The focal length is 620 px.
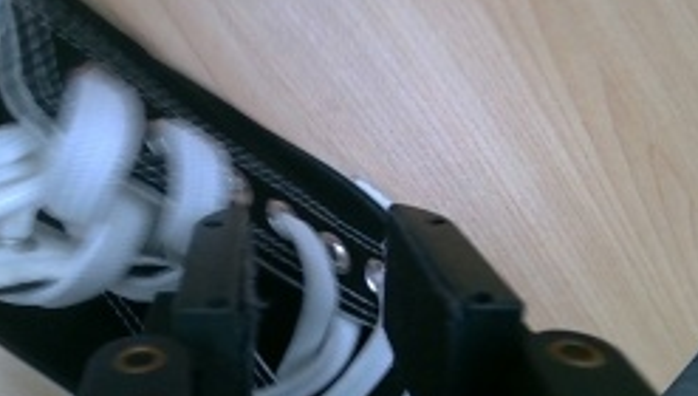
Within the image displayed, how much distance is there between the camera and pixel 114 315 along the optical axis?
6.33 inches

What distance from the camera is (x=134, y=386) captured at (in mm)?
61

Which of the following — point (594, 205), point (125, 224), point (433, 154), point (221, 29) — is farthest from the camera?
point (594, 205)

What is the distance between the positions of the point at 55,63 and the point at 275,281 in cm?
8.7

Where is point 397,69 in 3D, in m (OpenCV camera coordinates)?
(0.014, -0.041, 0.199)

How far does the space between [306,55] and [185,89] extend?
3.9cm

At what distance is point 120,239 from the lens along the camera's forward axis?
14.2 centimetres

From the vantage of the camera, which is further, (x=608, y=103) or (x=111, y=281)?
(x=608, y=103)

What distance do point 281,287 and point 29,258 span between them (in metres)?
0.072

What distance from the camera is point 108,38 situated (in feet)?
0.544

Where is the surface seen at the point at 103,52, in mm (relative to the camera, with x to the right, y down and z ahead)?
(-69, -41, 164)

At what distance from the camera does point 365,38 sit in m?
0.195

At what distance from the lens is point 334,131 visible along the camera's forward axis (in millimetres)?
192

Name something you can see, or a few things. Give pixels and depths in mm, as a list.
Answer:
- eyelet strip (326, 255): 184 mm

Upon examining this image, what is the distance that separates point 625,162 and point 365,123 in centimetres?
10.0

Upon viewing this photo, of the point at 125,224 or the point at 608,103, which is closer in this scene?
the point at 125,224

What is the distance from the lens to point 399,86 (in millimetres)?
200

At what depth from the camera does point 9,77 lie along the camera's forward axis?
154 mm
